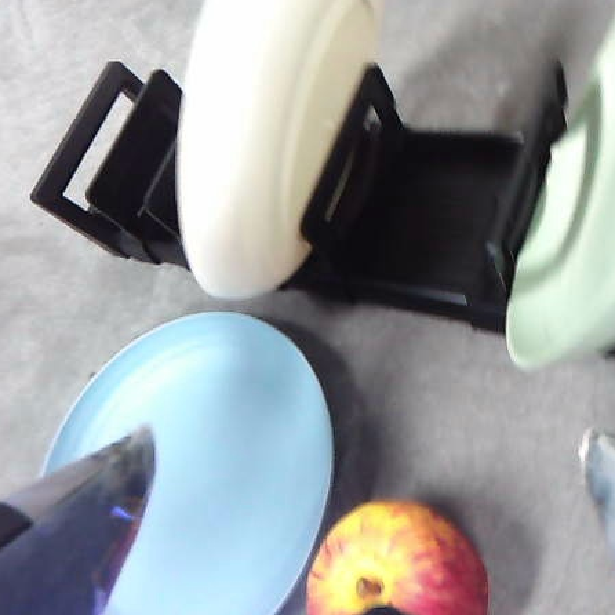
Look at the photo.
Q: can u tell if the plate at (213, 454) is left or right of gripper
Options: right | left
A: left
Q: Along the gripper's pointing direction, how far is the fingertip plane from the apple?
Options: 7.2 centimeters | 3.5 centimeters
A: 7.2 centimeters
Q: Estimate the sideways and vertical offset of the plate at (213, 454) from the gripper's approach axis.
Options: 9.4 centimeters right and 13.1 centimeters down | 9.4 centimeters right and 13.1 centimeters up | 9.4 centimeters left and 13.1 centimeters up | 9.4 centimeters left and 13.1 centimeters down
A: 9.4 centimeters left and 13.1 centimeters down
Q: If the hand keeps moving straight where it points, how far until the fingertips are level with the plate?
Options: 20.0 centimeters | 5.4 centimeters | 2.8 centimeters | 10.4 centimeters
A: 20.0 centimeters
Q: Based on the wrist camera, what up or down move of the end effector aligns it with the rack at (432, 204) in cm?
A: 0.5 centimeters up
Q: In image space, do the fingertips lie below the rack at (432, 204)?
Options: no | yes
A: yes
